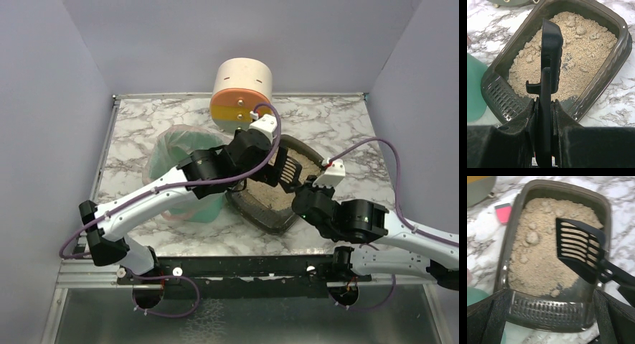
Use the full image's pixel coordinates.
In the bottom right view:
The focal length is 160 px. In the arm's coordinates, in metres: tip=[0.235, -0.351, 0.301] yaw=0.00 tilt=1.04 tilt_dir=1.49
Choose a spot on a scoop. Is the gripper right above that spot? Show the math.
Scoop: at (579, 250)
Where the gripper would land: (542, 296)
Error right in the picture ≈ 0.062 m
Error up in the picture ≈ 0.084 m
Picture right, in the arm's axes = (cos(yaw), sin(yaw)) = (cos(0.00), sin(0.00)) = (1.000, 0.000)
Picture up, in the arm's axes = (-sin(yaw), cos(yaw)) = (0.000, 1.000)
Move = error right × picture right + error up × picture up = 0.062 × (1.000, 0.000) + 0.084 × (0.000, 1.000) = (0.062, 0.084) m
Target = tip + move = (0.235, -0.351) + (0.062, 0.084) = (0.297, -0.267) m
Distance to move = √(0.062² + 0.084²) = 0.104 m
Lined up (within 0.02 m)? 0.104 ≥ 0.02, so no
